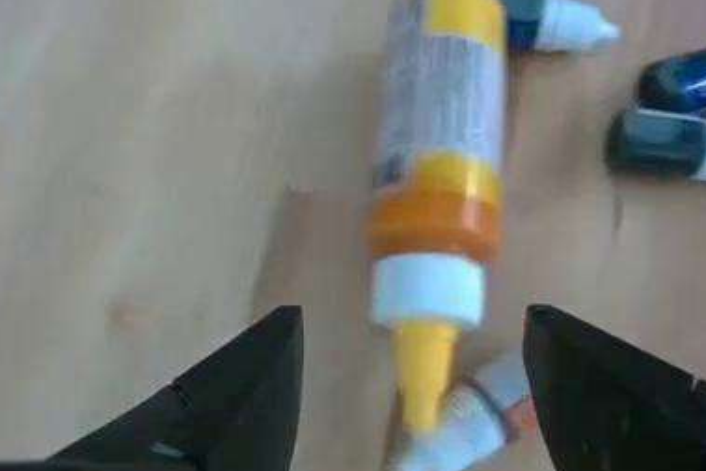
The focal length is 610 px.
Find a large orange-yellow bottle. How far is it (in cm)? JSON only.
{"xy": [440, 146], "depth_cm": 15.1}
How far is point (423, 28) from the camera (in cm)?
16.6
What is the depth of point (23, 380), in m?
0.161
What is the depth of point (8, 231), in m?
0.177
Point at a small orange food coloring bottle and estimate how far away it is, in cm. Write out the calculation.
Location: (470, 425)
Edge pixels: (447, 396), (490, 457)
Apparent size = sqrt((490 - 447)**2 + (457 - 396)**2) = 75 px
True size ~ 1.7 cm
Depth = focal length * true size / apparent size = 610 * 1.7 / 75 = 13.8 cm
